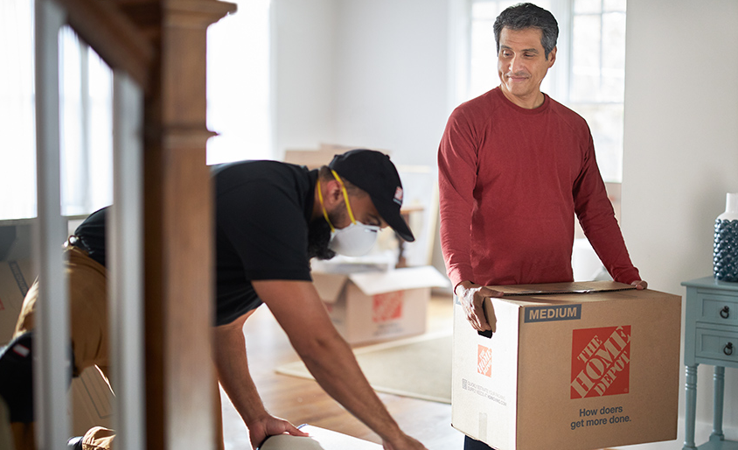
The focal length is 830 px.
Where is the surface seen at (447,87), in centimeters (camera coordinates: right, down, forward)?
(61, -107, 650)

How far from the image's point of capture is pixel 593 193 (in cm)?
229

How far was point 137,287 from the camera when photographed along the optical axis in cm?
95

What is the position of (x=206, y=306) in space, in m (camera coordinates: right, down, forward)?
(-0.20, 0.10, 1.01)

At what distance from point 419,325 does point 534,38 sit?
327 cm

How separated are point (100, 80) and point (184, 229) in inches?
201

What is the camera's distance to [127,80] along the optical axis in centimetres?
93

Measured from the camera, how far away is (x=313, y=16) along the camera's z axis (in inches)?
279

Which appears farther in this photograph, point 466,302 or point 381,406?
point 466,302

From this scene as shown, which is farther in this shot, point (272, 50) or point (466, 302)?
point (272, 50)

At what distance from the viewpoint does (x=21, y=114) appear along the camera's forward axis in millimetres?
5388

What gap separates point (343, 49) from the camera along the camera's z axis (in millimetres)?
7233

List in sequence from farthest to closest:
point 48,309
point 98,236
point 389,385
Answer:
point 389,385, point 98,236, point 48,309

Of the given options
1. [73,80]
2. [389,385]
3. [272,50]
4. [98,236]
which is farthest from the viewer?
[272,50]

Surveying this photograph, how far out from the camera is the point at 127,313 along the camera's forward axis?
940mm

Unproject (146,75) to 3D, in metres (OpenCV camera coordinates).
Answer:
(-0.25, -0.17, 0.95)

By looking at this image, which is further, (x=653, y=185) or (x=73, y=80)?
(x=73, y=80)

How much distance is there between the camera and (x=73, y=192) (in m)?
5.56

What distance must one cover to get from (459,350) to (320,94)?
5.33 meters

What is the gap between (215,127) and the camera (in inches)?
251

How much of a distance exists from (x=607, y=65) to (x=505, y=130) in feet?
13.1

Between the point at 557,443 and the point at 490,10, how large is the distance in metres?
4.94

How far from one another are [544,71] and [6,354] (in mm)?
1441
